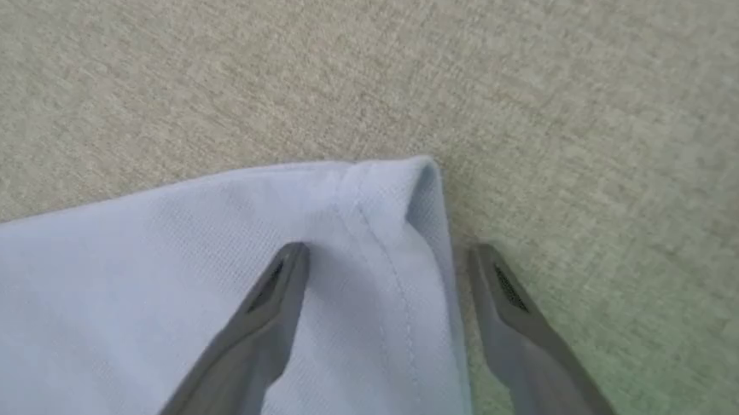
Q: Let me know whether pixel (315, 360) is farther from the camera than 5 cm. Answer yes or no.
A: yes
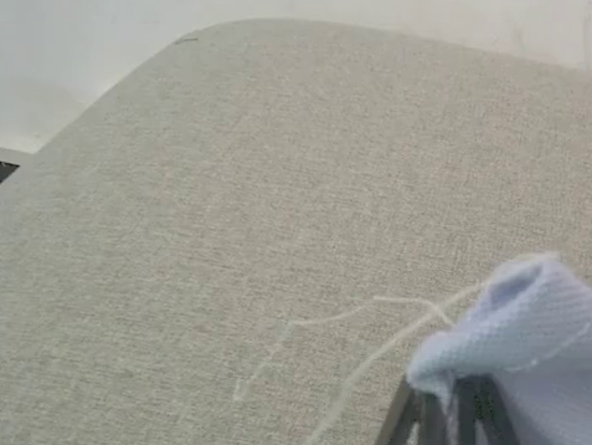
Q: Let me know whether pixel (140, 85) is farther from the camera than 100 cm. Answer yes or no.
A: no
